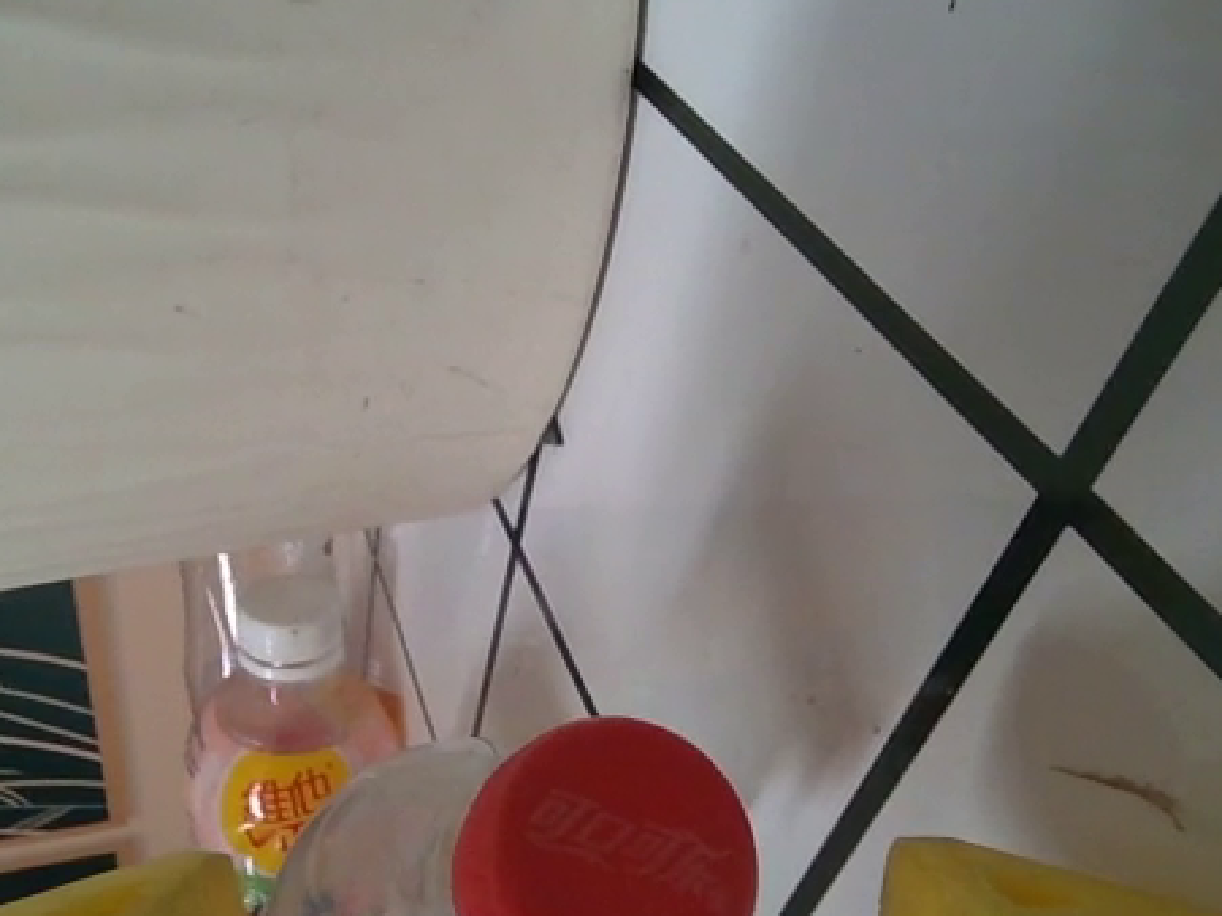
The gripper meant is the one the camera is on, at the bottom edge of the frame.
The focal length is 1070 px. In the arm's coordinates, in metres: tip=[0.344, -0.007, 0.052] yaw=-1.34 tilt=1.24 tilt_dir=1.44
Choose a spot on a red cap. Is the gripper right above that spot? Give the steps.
Red cap: at (605, 863)
Spot straight below the gripper: (949, 825)
Error right in the image: about -0.008 m
Error up in the image: about -0.001 m
Image right, in the arm's axes = (cos(yaw), sin(yaw)) = (cos(-1.34), sin(-1.34)) = (0.229, -0.973)
Image up, in the arm's axes = (-sin(yaw), cos(yaw)) = (0.973, 0.229)
Move = error right * image right + error up * image up = -0.008 * (0.229, -0.973) + (-0.001) * (0.973, 0.229) = (-0.003, 0.008) m
Target = tip + move = (0.344, -0.007) + (-0.003, 0.008) = (0.341, 0.001) m
Distance to move = sqrt((-0.003)^2 + 0.008^2) = 0.009 m
Lined up (within 0.02 m)? 0.009 < 0.02, so yes
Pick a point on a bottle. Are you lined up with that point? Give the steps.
Bottle: at (285, 724)
Spot straight below the gripper: (949, 825)
Error right in the image: about -0.226 m
Error up in the image: about -0.053 m (as if seen from straight overhead; perspective puts the point's pixel above the landing spot)
Image right, in the arm's axes = (cos(yaw), sin(yaw)) = (cos(-1.34), sin(-1.34)) = (0.229, -0.973)
Image up, in the arm's axes = (-sin(yaw), cos(yaw)) = (0.973, 0.229)
Move = error right * image right + error up * image up = -0.226 * (0.229, -0.973) + (-0.053) * (0.973, 0.229) = (-0.103, 0.208) m
Target = tip + move = (0.344, -0.007) + (-0.103, 0.208) = (0.241, 0.201) m
Distance to move = sqrt((-0.103)^2 + 0.208^2) = 0.232 m
Lined up (within 0.02 m)? 0.232 >= 0.02, so no
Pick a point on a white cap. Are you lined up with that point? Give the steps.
White cap: at (293, 616)
Spot straight below the gripper: (949, 825)
Error right in the image: about -0.219 m
Error up in the image: about -0.019 m (as if seen from straight overhead; perspective puts the point's pixel above the landing spot)
Image right, in the arm's axes = (cos(yaw), sin(yaw)) = (cos(-1.34), sin(-1.34)) = (0.229, -0.973)
Image up, in the arm's axes = (-sin(yaw), cos(yaw)) = (0.973, 0.229)
Move = error right * image right + error up * image up = -0.219 * (0.229, -0.973) + (-0.019) * (0.973, 0.229) = (-0.069, 0.209) m
Target = tip + move = (0.344, -0.007) + (-0.069, 0.209) = (0.275, 0.202) m
Distance to move = sqrt((-0.069)^2 + 0.209^2) = 0.220 m
Lined up (within 0.02 m)? 0.220 >= 0.02, so no
